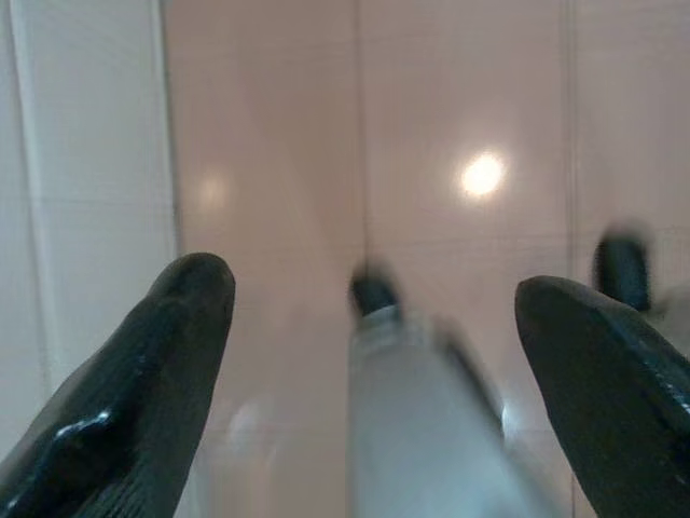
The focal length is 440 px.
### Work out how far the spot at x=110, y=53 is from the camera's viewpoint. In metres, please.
0.542 metres

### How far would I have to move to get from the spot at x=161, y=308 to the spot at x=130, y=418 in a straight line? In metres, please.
0.020 metres

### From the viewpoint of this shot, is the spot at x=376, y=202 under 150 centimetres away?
yes

